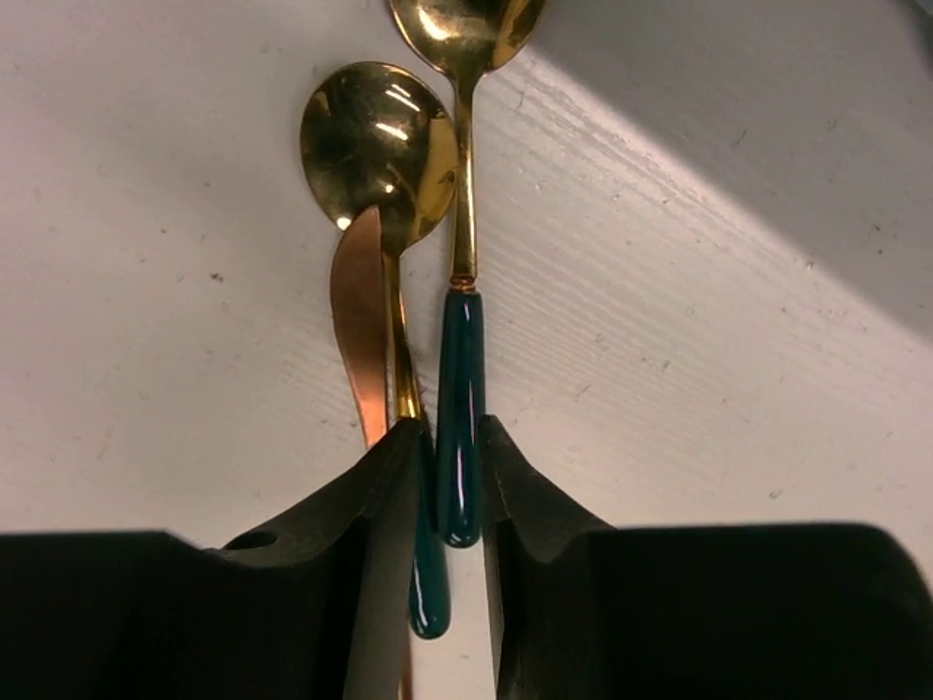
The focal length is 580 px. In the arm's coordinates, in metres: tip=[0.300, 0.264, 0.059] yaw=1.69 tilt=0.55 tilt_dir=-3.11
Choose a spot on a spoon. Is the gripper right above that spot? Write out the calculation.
Spoon: pixel (468, 37)
Where the gripper would land: (447, 395)
Gap right in the image ≈ 0.007 m
Gap up in the image ≈ 0.094 m
Image right, in the arm's axes = (cos(yaw), sin(yaw)) = (cos(1.69), sin(1.69)) = (-0.119, 0.993)
Image up, in the arm's axes = (-sin(yaw), cos(yaw)) = (-0.993, -0.119)
Move = gap right * image right + gap up * image up = 0.007 * (-0.119, 0.993) + 0.094 * (-0.993, -0.119) = (-0.094, -0.004) m
New position = tip + move = (0.300, 0.264) + (-0.094, -0.004) = (0.206, 0.260) m
Distance to move = sqrt((-0.094)^2 + (-0.004)^2) = 0.094 m
Lined up (within 0.02 m)? 0.094 >= 0.02, so no
